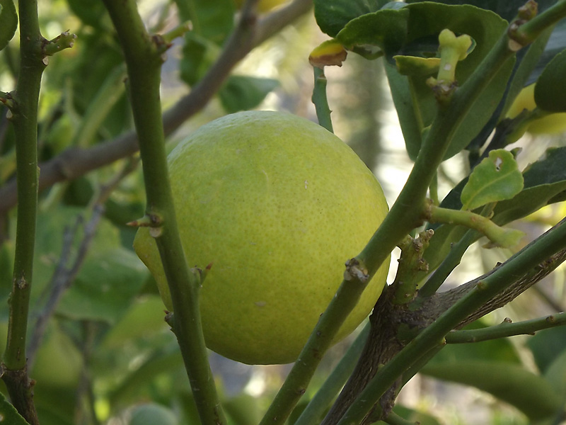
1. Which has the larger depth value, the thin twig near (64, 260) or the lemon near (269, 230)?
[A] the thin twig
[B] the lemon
A
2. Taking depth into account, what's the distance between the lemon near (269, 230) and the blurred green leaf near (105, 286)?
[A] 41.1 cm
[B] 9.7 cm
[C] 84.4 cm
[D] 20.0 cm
D
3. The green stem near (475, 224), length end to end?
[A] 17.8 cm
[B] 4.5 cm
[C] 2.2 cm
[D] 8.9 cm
C
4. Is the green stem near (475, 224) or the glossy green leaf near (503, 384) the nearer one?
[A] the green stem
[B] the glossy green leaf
A
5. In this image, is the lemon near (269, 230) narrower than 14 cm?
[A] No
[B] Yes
B
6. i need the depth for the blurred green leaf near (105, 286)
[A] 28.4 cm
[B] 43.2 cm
B
